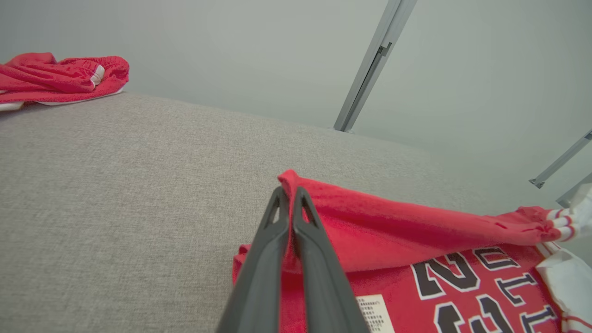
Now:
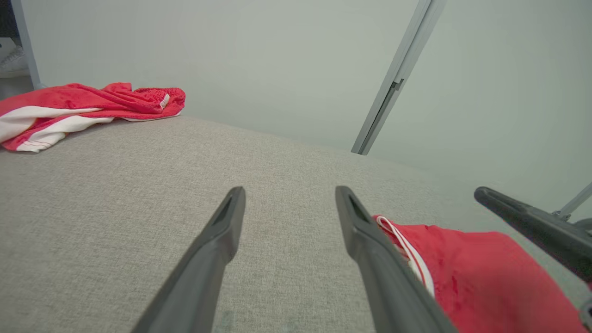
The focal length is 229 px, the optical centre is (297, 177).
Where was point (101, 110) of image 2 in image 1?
[3, 93]
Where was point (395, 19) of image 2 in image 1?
out of view
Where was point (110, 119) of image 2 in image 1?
[17, 105]
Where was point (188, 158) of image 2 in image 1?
[125, 155]
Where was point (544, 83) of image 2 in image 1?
[536, 48]
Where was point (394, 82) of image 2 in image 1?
[381, 47]
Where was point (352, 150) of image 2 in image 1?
[335, 125]
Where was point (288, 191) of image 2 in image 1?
[264, 193]
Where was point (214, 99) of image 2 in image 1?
[172, 69]
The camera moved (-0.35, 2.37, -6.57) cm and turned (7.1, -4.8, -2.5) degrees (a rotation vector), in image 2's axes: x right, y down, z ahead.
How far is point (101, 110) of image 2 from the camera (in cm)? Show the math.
Same point in image 1: (3, 93)
Lens distortion: too large to triangulate
Estimated depth ≈ 31.8 cm
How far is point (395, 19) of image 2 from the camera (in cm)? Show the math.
Same point in image 1: out of view, so can't triangulate
Estimated depth ≈ 57.5 cm
